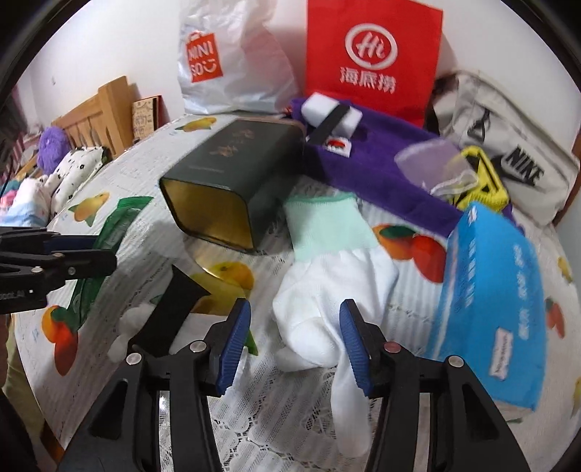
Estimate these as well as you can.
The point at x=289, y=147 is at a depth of 170 mm.
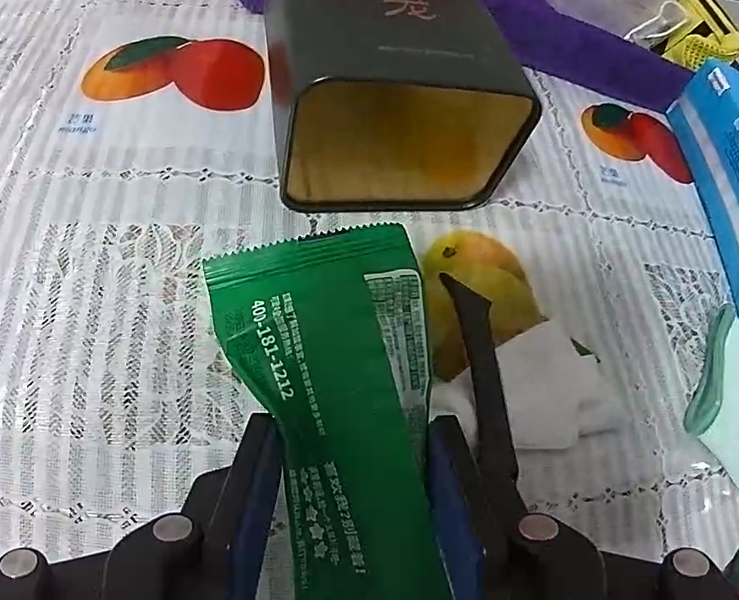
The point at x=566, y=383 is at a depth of 170 mm.
